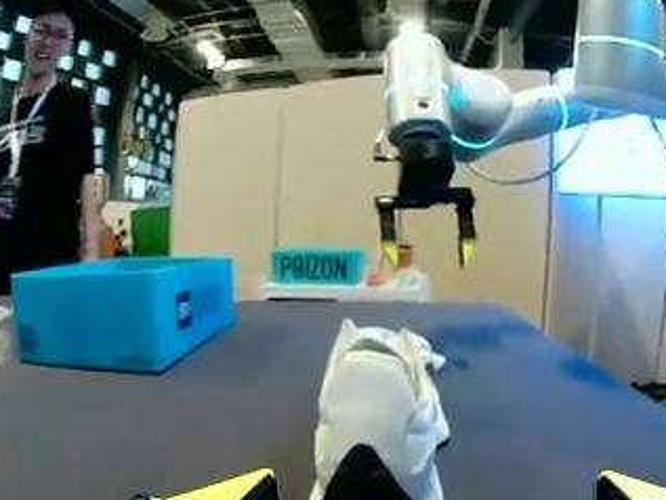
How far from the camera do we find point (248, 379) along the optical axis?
22.05 inches

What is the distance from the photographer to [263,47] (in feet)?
22.325

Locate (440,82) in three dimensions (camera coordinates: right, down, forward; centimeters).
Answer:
(14.6, -25.1, 61.3)

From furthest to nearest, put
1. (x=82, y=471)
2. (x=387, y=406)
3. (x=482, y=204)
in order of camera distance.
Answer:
(x=482, y=204)
(x=82, y=471)
(x=387, y=406)

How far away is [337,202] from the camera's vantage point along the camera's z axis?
8.528ft

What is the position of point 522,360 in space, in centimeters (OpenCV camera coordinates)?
(28.9, 16.9, 62.4)

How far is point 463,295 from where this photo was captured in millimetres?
2261

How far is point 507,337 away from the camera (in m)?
0.771

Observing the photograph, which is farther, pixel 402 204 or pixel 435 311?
pixel 435 311

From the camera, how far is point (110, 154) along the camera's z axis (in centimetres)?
610.5

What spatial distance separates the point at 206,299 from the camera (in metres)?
0.774

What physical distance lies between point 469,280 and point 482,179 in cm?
54.0

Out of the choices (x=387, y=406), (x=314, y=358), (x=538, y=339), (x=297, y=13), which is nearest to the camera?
(x=387, y=406)

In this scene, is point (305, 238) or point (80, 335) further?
point (305, 238)

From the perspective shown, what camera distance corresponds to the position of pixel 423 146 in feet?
1.825

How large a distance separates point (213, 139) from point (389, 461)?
9.438ft

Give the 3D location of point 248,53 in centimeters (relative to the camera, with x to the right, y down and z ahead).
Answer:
(-154.7, -328.4, 690.3)

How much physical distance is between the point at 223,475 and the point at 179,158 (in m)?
2.861

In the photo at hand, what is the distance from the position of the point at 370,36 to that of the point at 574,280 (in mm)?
5477

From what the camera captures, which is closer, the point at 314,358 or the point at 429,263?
the point at 314,358

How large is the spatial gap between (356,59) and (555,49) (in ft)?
10.157

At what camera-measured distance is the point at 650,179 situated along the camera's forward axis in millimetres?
1615

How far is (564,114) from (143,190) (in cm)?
677.5
